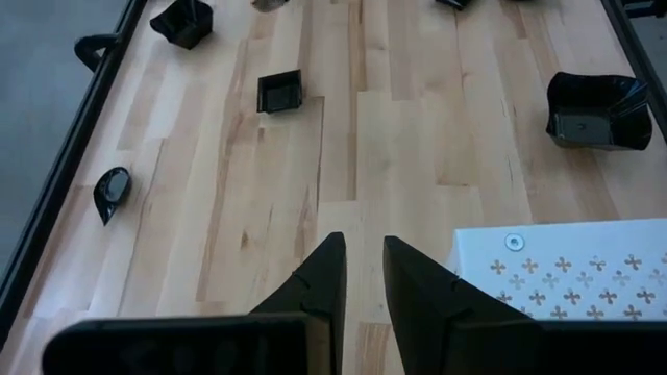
For the point at x=255, y=18 and the point at x=55, y=29, which is farther from the camera?
The point at x=55, y=29
How much distance separates the camera from the point at x=447, y=41? Report lengths in mm. No need to be exact.
Approx. 451 mm
Depth estimate for the point at x=40, y=17, please. Report lengths in mm. No need to be exact.
Approx. 2331 mm
Based on this photo, what's the distance between the point at x=255, y=18 and the point at x=447, y=41? Report lengths in mm. No need to be exact.
Approx. 306 mm
What's nearer the camera in this picture, the point at x=38, y=122 or the point at x=318, y=194?
The point at x=318, y=194
How far back from the lens is the point at x=169, y=124? Report lengths in mm. No need to be exact.
Approx. 480 mm
Distance, the point at x=318, y=194 to the point at x=38, y=122? Report lengths in mm. No need to be exact.
Approx. 2259 mm
What is the distance between the point at x=169, y=124 and the point at x=55, y=29, measured point to point? Report lengths in mm. No need to be exact.
Approx. 2601 mm
